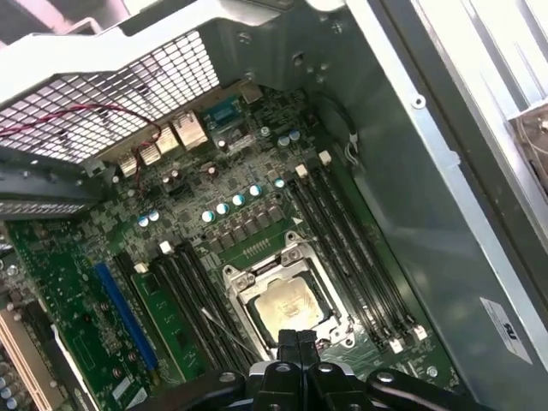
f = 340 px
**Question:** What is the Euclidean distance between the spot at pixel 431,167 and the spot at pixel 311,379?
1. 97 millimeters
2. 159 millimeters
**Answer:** 1

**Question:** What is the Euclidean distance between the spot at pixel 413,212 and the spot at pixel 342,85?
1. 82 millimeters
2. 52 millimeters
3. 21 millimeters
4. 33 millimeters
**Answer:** 1

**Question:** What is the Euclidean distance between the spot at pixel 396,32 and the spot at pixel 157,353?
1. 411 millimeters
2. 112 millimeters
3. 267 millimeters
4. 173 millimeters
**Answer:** 3

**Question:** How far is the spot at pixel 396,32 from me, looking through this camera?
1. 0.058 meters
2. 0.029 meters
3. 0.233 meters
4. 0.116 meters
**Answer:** 4

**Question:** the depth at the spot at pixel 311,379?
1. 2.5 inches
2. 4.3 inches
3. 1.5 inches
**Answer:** 2

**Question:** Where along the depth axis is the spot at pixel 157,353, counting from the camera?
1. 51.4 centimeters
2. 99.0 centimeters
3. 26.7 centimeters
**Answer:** 3

